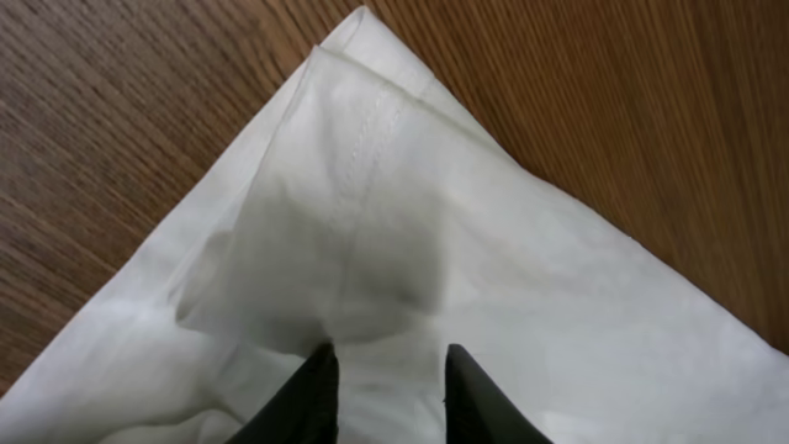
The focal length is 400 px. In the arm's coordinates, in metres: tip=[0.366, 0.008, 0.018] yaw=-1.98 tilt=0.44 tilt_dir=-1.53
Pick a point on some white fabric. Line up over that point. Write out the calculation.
White fabric: at (365, 233)
Where the gripper would land: (354, 310)
Gap right in the picture: about 0.003 m
Gap up in the picture: about 0.024 m
Picture right, in the arm's axes = (cos(yaw), sin(yaw)) = (cos(-1.98), sin(-1.98)) = (-0.398, -0.917)
Picture up, in the arm's axes = (-sin(yaw), cos(yaw)) = (0.917, -0.398)
Move = gap right * picture right + gap up * picture up = 0.003 * (-0.398, -0.917) + 0.024 * (0.917, -0.398) = (0.021, -0.012) m
Target = tip + move = (0.366, 0.008) + (0.021, -0.012) = (0.387, -0.004) m
Distance to move = sqrt(0.021^2 + (-0.012)^2) = 0.024 m
Lined up before moving (within 0.02 m)? 0.024 >= 0.02, so no
